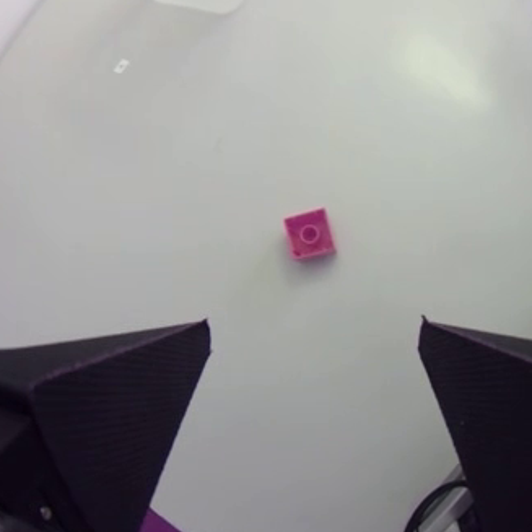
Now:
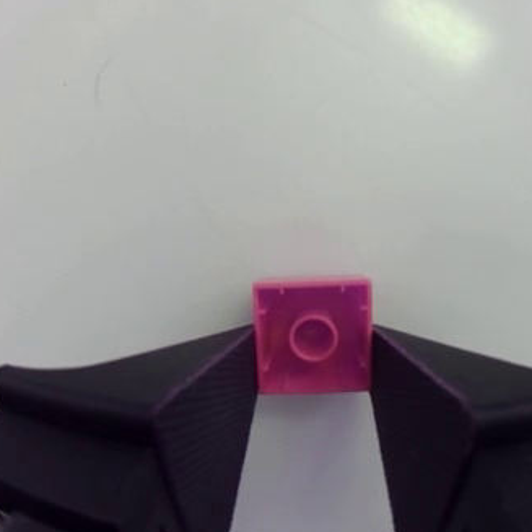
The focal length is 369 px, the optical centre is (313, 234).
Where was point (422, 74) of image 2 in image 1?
[362, 131]
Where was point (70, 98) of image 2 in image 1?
[206, 156]
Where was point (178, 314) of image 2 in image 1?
[266, 242]
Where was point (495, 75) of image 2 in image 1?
[397, 123]
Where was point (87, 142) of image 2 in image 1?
[218, 175]
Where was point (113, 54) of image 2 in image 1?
[225, 136]
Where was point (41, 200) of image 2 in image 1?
[195, 203]
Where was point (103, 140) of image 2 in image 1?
[227, 174]
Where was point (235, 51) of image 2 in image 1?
[282, 132]
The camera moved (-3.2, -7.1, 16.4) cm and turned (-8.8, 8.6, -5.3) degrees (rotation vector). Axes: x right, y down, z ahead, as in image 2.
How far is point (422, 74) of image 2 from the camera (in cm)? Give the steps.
In image 1: (362, 131)
Lens distortion: too large to triangulate
Depth: about 12.0 cm
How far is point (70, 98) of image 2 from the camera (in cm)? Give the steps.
In image 1: (206, 156)
Lens distortion: too large to triangulate
Depth: about 12.1 cm
